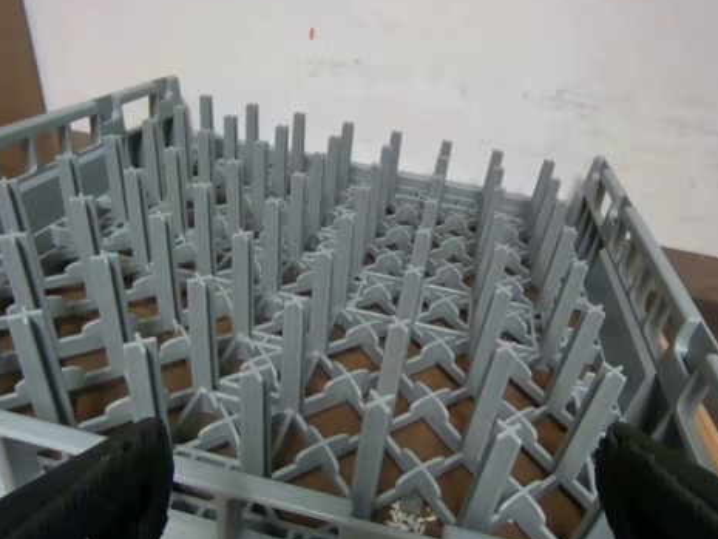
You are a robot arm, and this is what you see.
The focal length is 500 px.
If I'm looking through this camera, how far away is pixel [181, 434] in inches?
11.2
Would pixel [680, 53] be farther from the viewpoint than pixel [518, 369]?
yes
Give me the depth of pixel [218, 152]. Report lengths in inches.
23.0
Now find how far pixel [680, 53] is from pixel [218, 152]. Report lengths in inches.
19.7
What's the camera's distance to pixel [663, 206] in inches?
21.9
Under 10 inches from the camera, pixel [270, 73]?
no
